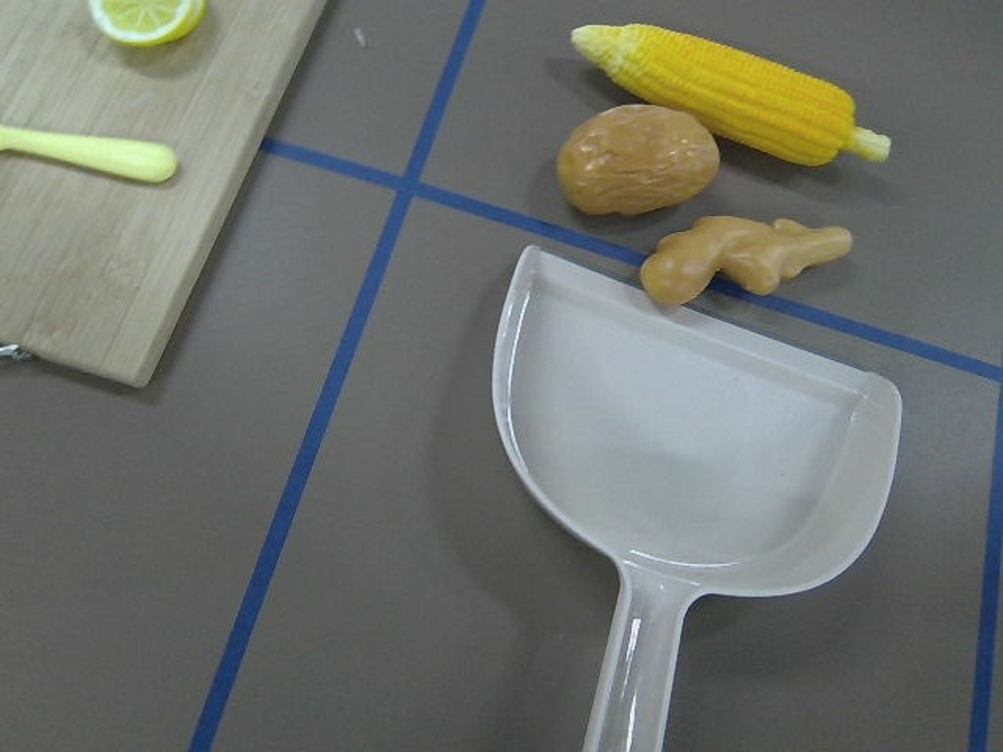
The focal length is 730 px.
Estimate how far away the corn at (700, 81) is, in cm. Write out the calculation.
Actual span ~ 21.1 cm
Endpoints: (572, 33), (887, 151)
Apparent span = sqrt((887 - 572)**2 + (151 - 33)**2) = 336 px
Depth = focal length * actual span / apparent span = 730 * 21.1 / 336 = 45.8 cm
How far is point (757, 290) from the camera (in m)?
0.434
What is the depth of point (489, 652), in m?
0.381
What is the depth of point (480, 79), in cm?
47.4
